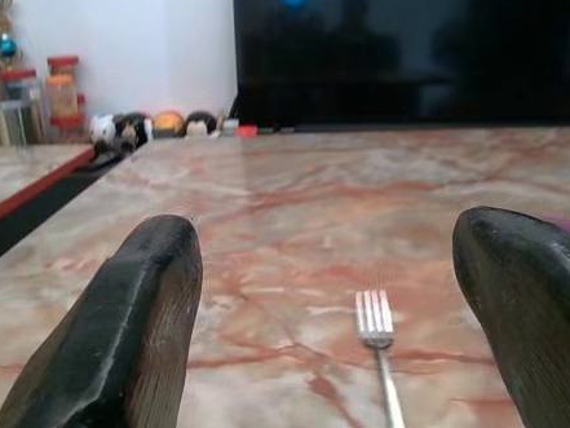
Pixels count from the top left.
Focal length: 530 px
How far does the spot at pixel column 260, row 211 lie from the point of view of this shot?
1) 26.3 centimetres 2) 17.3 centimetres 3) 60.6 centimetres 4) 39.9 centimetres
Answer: 3
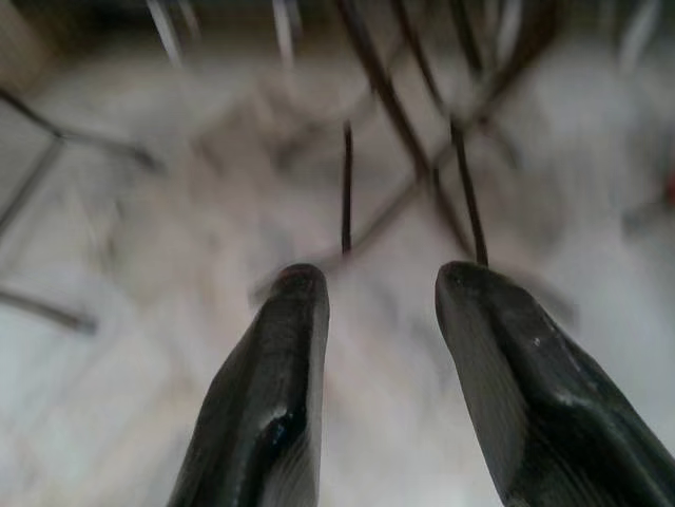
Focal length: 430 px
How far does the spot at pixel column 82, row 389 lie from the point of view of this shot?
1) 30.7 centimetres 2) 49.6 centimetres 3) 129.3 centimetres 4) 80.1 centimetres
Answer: 4
